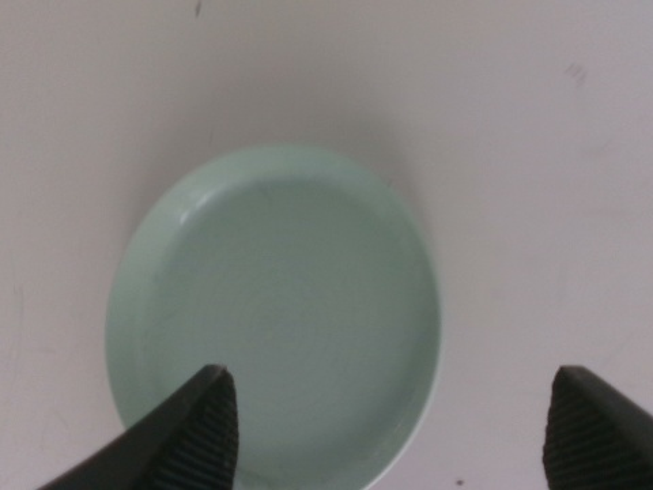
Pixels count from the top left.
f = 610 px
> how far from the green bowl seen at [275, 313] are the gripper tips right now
It's 209 mm.
